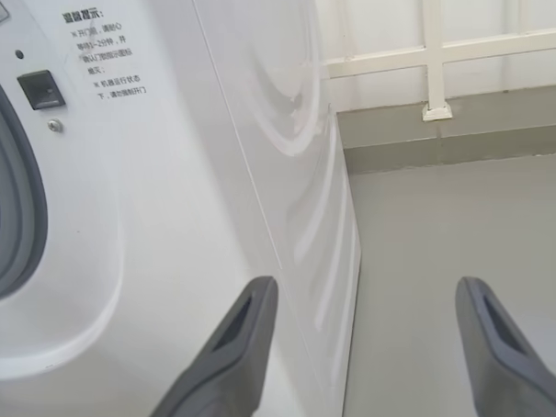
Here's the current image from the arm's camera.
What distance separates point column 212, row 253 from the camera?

0.307 meters

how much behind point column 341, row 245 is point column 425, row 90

0.453 meters

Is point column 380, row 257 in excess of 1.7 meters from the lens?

no

